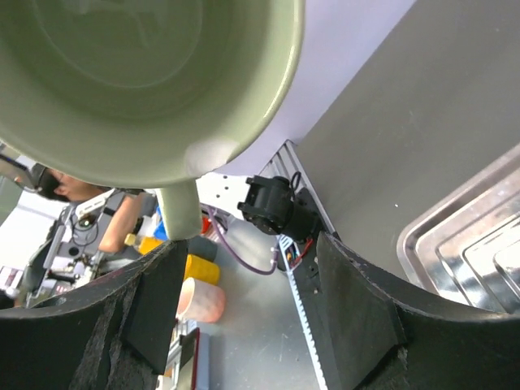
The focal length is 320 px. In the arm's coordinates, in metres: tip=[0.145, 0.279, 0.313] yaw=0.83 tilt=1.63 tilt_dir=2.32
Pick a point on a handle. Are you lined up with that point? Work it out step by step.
Handle: at (180, 207)
Going straight down, the gripper lands at: (518, 371)
Error right in the picture: about 0.011 m, after correcting for the viewing angle (in raw pixels, the point is left of the landing spot)
Error up in the picture: about -0.012 m, after correcting for the viewing angle (in raw pixels, the point is above the landing spot)
Picture right, in the arm's axes = (cos(yaw), sin(yaw)) = (cos(0.83), sin(0.83)) = (0.675, 0.738)
Picture up, in the arm's axes = (-sin(yaw), cos(yaw)) = (-0.738, 0.675)
Move = error right * picture right + error up * picture up = 0.011 * (0.675, 0.738) + (-0.012) * (-0.738, 0.675) = (0.016, 0.000) m
Target = tip + move = (0.145, 0.279) + (0.016, 0.000) = (0.161, 0.279) m
Distance to move = sqrt(0.016^2 + 0.000^2) = 0.016 m
Lined up (within 0.02 m)? 0.016 < 0.02, so yes
